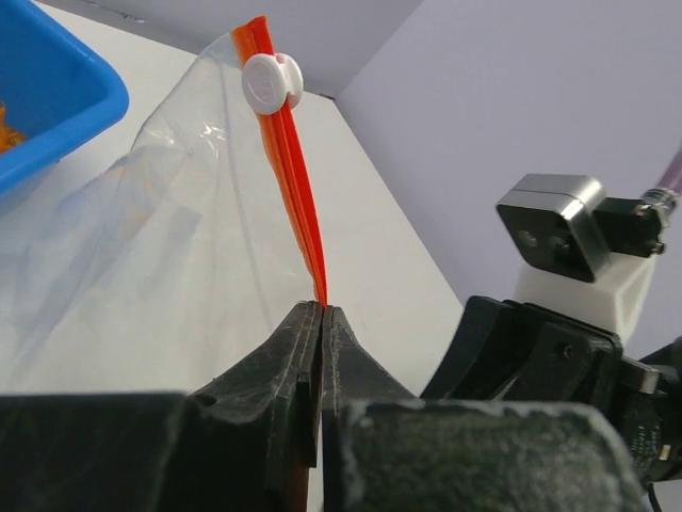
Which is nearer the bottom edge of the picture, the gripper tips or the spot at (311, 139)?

The gripper tips.

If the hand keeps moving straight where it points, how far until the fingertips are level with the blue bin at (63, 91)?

24.0 centimetres.

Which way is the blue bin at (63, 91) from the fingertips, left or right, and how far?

Left: 20.9 centimetres.

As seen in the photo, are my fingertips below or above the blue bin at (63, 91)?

Below.

